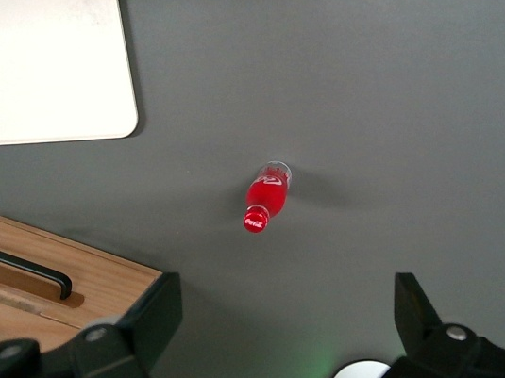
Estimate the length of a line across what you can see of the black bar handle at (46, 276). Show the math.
Real size ≈ 10.5 cm
Edge pixels: (9, 254), (70, 291)
Apparent size = √((70 - 9)² + (291 - 254)²) = 71 px
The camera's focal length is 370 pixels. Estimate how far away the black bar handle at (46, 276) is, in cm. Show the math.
Depth = focal length × real size / apparent size = 370 × 10.5 / 71 = 54.7 cm
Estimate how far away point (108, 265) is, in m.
0.614
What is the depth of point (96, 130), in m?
0.594
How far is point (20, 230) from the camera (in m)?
0.617
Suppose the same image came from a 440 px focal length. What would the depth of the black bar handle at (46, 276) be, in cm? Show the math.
Depth = focal length × real size / apparent size = 440 × 10.5 / 71 = 65.1 cm
